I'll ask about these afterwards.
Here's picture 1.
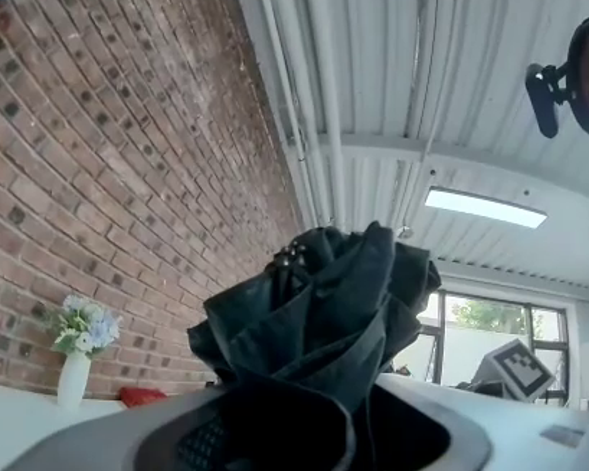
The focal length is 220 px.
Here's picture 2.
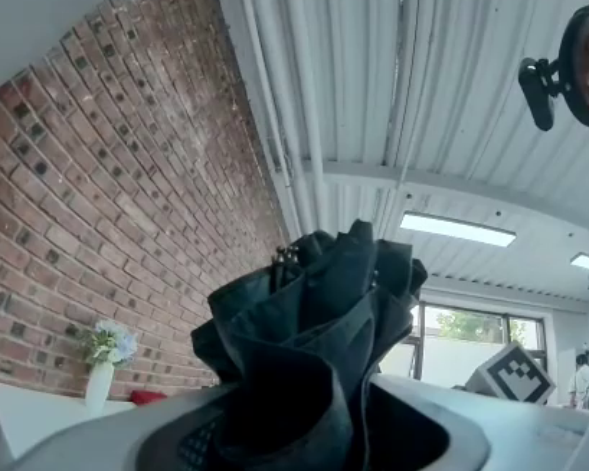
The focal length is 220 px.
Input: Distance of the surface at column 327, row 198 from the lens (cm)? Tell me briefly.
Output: Its depth is about 256 cm.
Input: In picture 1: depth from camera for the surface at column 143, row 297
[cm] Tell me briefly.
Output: It's 71 cm away.
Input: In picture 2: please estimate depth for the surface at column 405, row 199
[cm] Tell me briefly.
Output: Its depth is about 218 cm.
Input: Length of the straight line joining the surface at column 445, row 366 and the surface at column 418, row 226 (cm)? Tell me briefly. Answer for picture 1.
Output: It's about 213 cm.
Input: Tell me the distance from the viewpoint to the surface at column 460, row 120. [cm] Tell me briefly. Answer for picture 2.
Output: That's 140 cm.
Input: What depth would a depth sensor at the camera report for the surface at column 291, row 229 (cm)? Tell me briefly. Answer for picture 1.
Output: The camera is 221 cm from the surface at column 291, row 229.
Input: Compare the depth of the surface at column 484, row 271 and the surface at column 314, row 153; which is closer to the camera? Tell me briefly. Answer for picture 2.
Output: The surface at column 314, row 153 is closer.
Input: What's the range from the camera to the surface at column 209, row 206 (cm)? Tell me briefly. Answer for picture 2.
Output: About 122 cm.
